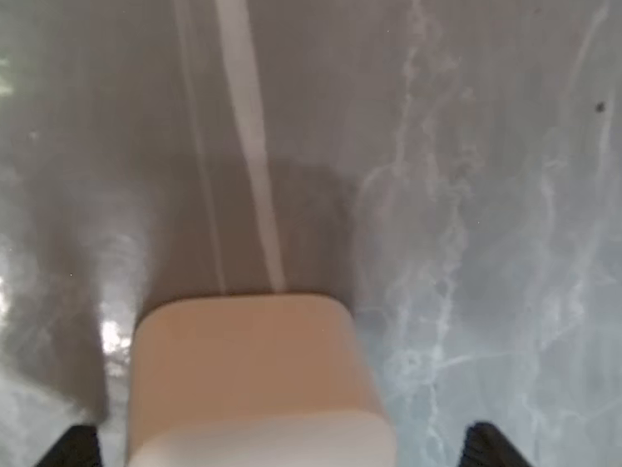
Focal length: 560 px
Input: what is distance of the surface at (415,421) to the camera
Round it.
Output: 13 centimeters.
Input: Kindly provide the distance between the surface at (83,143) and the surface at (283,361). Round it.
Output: 4 centimeters.
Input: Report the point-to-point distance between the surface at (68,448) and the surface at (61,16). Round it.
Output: 6 centimeters.
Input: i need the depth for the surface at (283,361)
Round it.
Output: 9 centimeters.
